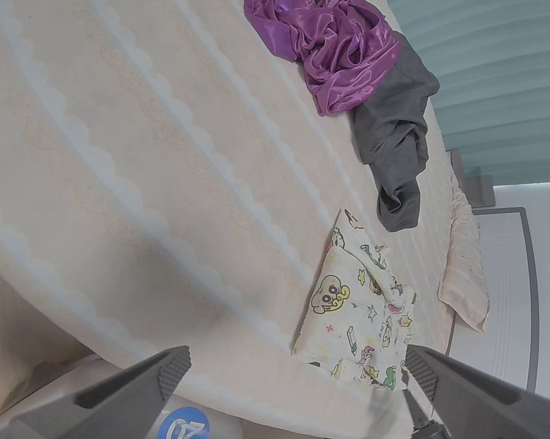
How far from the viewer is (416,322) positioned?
0.516 metres

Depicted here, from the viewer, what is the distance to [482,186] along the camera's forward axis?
4.223 feet

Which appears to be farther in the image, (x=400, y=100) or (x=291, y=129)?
(x=400, y=100)

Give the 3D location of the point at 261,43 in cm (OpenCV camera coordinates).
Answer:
(-2.0, -21.5, 24.5)

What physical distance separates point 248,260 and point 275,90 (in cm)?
19.4

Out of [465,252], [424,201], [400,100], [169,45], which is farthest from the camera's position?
[465,252]

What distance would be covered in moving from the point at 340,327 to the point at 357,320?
29 millimetres

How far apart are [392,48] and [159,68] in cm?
32.5

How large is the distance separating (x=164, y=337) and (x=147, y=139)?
147mm

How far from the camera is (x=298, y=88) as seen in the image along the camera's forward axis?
0.280 meters

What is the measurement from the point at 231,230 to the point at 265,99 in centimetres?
14.9

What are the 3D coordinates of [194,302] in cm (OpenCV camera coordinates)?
(-6.4, 6.4, 17.0)

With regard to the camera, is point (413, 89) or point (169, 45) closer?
point (169, 45)

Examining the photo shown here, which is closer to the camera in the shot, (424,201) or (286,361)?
(286,361)

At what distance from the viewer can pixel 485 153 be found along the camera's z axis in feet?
4.058

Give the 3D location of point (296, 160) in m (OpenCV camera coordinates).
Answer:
(0.023, -0.068, 0.261)

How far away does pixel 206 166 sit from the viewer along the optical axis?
0.189 metres

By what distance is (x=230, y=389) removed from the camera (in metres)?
0.181

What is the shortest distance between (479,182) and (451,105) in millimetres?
629

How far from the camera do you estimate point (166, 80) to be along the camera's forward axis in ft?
0.556

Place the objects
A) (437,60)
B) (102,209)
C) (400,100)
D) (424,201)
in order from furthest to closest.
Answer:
(437,60)
(424,201)
(400,100)
(102,209)

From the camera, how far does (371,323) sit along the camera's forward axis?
0.828 feet

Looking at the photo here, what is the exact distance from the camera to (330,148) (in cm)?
30.9
